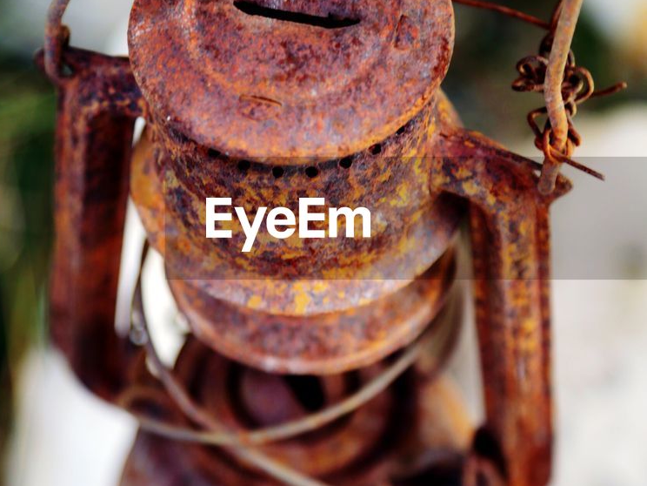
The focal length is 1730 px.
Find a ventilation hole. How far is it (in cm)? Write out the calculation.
Pixel: (296, 16)
Endpoints: (235, 6), (358, 23)
Size in the image = √((358 - 235)² + (23 - 6)²) = 124 px
Actual size ≈ 3.0 cm
Distance = focal length · actual size / size in the image = 1730 · 3.0 / 124 = 41.9 cm
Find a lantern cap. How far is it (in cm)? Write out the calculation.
Pixel: (292, 31)
Endpoints: (130, 45), (452, 18)
Size in the image = √((452 - 130)² + (45 - 18)²) = 323 px
Actual size ≈ 7.8 cm
Distance = focal length · actual size / size in the image = 1730 · 7.8 / 323 = 41.8 cm
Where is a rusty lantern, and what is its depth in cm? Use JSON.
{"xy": [292, 313], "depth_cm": 44.9}
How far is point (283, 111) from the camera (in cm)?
40.5
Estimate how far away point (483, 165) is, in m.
0.452
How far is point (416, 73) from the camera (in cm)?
41.1
